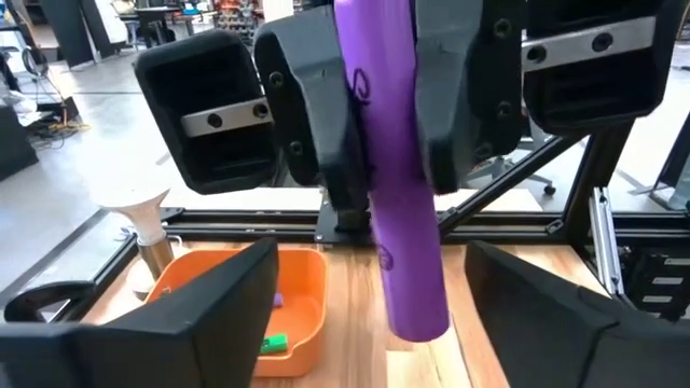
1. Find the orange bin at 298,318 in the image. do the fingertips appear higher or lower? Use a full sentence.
The fingertips are higher in the image.
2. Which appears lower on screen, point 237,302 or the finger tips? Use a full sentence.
Point 237,302 is lower in the 2D image.
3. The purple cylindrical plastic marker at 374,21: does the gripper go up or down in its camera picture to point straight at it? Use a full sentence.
Seen from the hand camera, aiming at the purple cylindrical plastic marker at 374,21 calls for a shift up.
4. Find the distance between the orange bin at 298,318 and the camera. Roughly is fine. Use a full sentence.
The estimated depth of the orange bin from the camera is 18 inches.
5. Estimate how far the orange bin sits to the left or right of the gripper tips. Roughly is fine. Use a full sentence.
The left/right gap between the gripper fingers and the orange bin measures 3 inches to the left.
